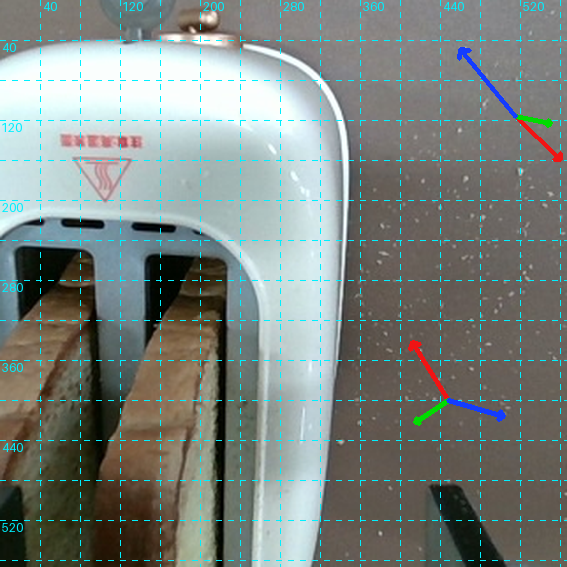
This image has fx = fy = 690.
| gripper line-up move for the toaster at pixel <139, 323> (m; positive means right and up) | -0.03, +0.03 |
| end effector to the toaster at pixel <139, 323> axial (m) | 0.05 |
